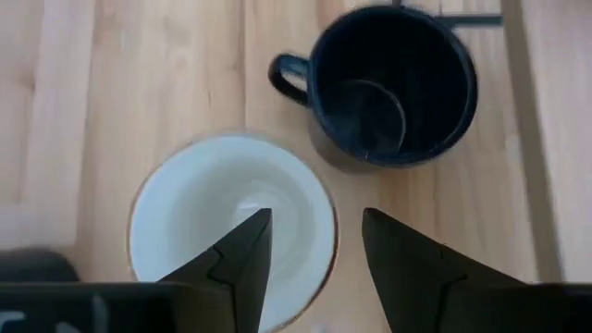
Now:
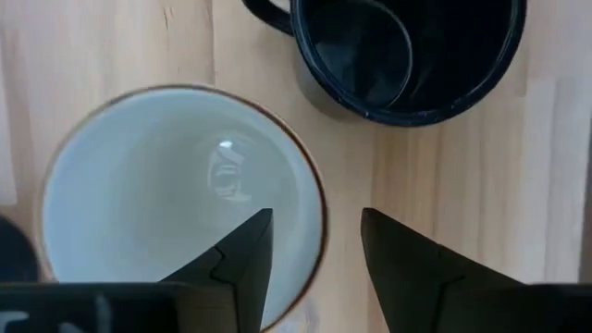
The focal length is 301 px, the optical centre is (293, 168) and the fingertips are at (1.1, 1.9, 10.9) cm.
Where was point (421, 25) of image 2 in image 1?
[407, 96]
